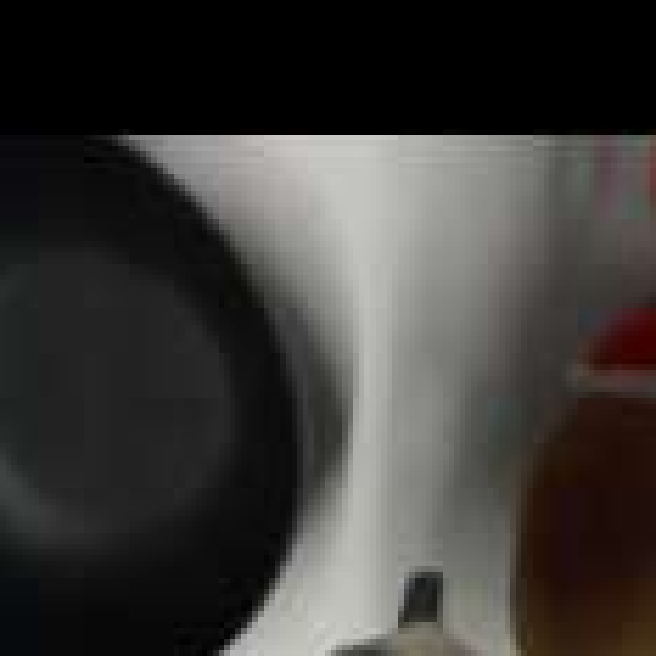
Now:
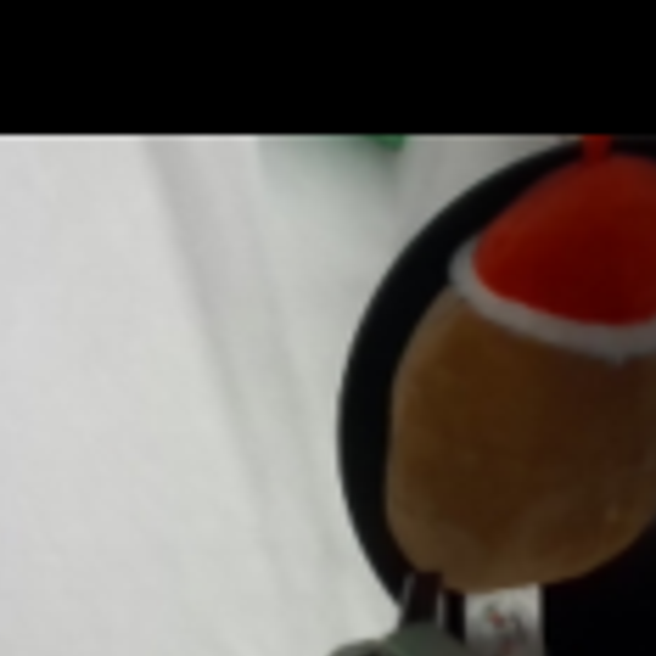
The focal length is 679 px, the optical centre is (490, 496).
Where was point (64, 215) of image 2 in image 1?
out of view
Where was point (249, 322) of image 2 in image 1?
out of view
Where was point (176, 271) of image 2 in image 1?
out of view
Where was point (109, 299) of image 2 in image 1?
out of view
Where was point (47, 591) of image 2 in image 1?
out of view
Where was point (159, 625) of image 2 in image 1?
out of view
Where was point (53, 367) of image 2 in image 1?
out of view
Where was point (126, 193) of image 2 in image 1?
out of view
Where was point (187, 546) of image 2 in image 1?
out of view
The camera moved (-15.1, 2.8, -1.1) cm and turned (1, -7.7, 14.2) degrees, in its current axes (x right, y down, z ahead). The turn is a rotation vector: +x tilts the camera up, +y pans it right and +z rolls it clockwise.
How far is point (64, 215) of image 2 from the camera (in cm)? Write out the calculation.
Match in image 1: out of view, so can't triangulate
Estimated depth ≈ 25.2 cm
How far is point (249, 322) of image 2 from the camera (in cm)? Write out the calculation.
Match in image 1: out of view, so can't triangulate
Estimated depth ≈ 25.9 cm
